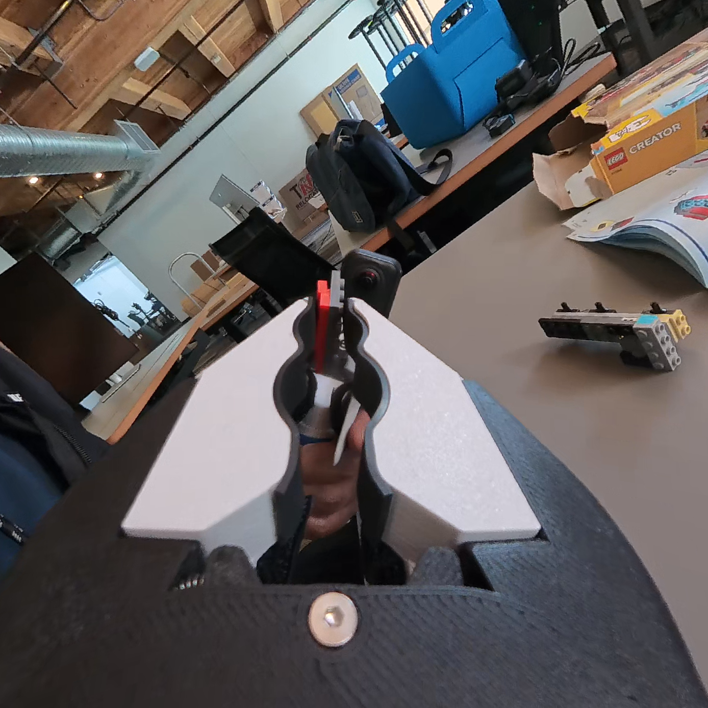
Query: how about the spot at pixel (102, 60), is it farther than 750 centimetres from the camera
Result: No
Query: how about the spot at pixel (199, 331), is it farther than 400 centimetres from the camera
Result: No
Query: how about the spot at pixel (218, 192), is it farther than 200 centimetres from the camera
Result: Yes
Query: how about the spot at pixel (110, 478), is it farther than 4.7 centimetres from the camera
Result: Yes
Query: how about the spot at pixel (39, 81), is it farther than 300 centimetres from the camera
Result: Yes
